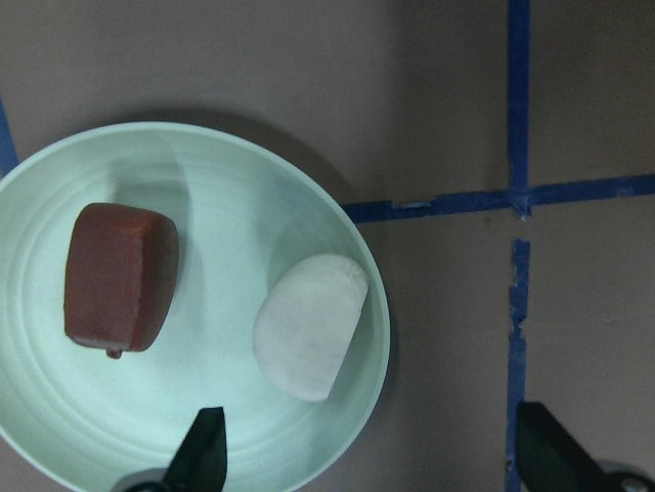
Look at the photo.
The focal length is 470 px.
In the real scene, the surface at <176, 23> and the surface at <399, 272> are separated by 16cm, point to point.
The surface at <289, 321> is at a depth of 21cm.
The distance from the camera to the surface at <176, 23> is 21cm.
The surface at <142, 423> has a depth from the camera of 26cm.
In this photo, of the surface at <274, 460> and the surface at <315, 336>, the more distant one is the surface at <274, 460>.
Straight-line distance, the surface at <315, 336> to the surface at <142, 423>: 12cm.
